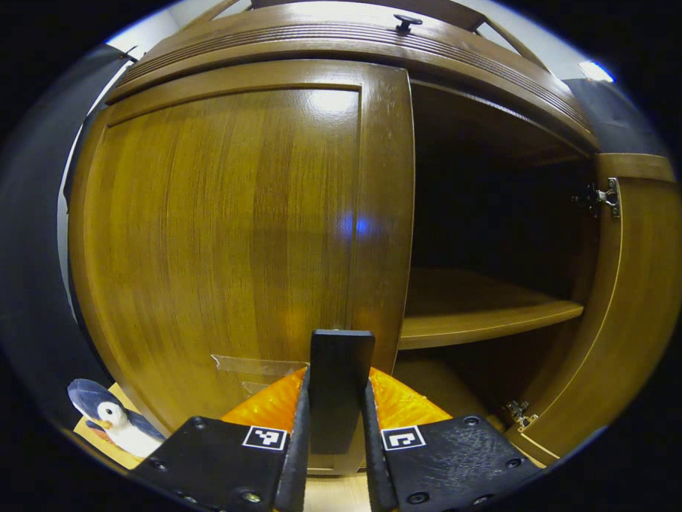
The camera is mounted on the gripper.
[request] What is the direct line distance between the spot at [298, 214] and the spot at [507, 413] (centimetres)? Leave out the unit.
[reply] 48.6
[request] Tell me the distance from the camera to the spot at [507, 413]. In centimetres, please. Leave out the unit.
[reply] 25.4
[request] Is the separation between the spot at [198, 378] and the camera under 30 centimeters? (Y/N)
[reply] Y
